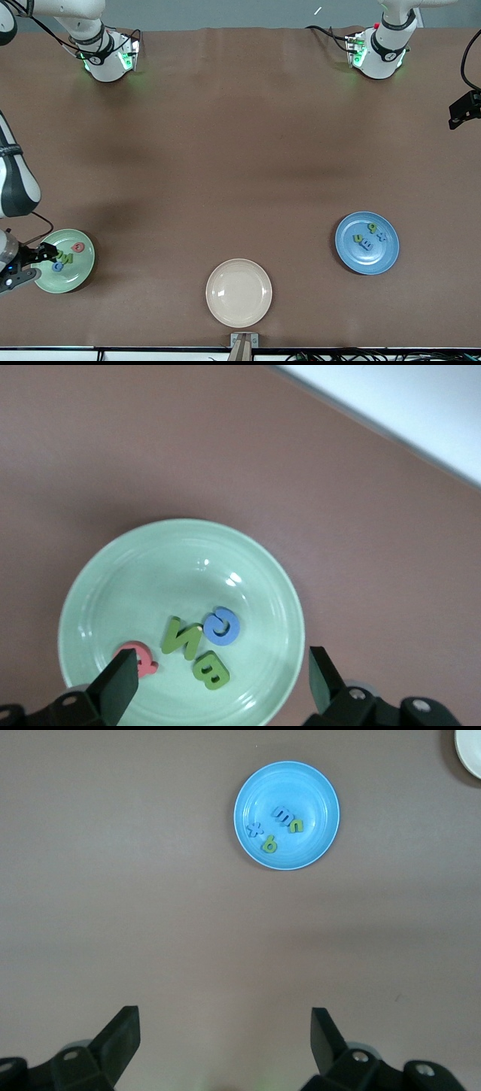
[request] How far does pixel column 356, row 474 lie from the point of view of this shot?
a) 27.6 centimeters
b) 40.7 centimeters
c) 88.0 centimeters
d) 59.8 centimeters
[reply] a
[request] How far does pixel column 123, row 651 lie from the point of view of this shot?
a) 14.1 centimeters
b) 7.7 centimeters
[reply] a
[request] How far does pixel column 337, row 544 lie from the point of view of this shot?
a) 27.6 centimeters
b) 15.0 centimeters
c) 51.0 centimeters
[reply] a
